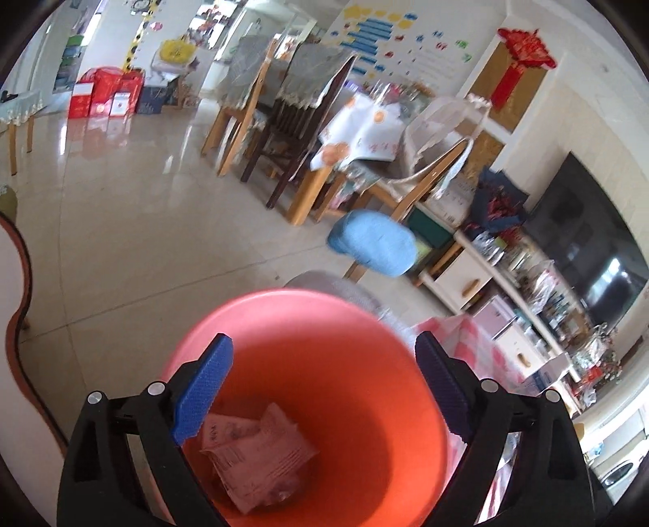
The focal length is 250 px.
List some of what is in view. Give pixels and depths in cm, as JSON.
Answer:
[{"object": "low TV cabinet", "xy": [506, 292], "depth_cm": 122.4}, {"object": "pink-orange plastic bucket", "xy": [357, 345], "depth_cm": 21.8}]

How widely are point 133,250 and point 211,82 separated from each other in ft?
9.863

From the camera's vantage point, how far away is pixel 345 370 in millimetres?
229

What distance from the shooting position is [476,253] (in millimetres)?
1238

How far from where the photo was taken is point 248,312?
16.6 centimetres

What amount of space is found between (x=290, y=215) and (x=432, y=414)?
1.267m

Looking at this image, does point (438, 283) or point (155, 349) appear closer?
point (155, 349)

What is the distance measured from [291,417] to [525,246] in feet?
5.617

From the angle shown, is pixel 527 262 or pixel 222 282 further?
pixel 527 262

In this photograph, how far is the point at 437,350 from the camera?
9.1 cm

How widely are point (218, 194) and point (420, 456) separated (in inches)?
54.40

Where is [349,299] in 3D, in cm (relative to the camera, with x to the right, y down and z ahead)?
(2.7, 3.8, 30.1)

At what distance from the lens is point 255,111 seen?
4.004ft

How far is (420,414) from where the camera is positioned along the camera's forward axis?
18.2cm

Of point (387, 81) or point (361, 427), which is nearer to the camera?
point (361, 427)

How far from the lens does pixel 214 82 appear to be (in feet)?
7.814

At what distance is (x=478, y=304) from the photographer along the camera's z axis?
130.6 cm

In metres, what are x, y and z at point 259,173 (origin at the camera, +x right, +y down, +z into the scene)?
(-0.477, -0.678, 1.648)
